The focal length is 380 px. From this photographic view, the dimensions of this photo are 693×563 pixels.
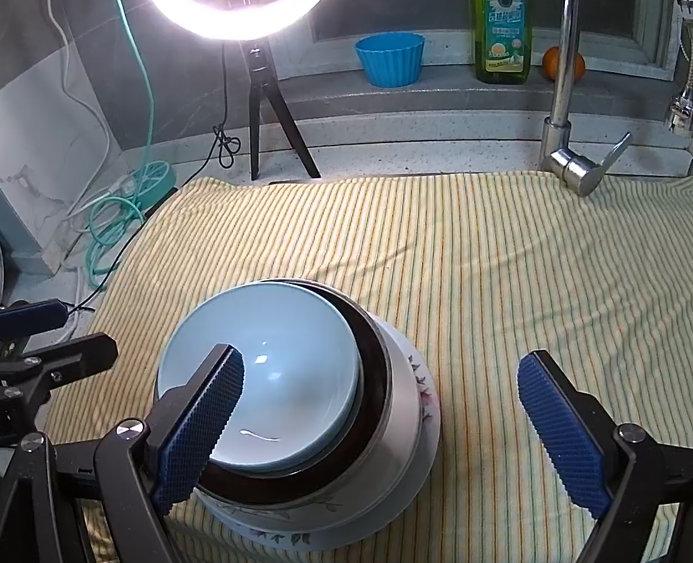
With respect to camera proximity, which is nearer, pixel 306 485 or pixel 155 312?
pixel 306 485

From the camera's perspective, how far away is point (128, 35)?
0.391 metres

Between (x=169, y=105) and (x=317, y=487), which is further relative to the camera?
(x=169, y=105)

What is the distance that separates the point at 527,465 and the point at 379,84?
1.836 ft

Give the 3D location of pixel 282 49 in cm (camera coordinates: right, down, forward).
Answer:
(-12.8, -42.7, 61.1)

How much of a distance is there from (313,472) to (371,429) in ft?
0.120

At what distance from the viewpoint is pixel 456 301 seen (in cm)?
33.7

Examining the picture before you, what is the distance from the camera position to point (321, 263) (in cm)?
39.7

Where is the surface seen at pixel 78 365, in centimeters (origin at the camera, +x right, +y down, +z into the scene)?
(-12.3, 4.1, 14.0)

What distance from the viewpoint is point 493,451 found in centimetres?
25.0

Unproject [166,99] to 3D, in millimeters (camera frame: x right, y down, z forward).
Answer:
(-344, -328, 600)

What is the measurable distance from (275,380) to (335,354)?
0.136ft

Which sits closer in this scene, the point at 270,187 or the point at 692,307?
the point at 692,307

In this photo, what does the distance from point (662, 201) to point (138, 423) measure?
542mm

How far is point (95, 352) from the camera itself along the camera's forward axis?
0.153 m

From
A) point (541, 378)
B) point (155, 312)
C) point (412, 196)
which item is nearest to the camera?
point (541, 378)

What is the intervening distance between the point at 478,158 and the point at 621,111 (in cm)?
27.8

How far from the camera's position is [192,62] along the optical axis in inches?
21.13

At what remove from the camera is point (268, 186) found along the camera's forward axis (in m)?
0.514

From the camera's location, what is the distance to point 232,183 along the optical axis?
1.965 feet

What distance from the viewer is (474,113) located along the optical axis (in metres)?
0.532

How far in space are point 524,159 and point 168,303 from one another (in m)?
0.528

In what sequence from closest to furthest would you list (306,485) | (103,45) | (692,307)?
(306,485) → (692,307) → (103,45)
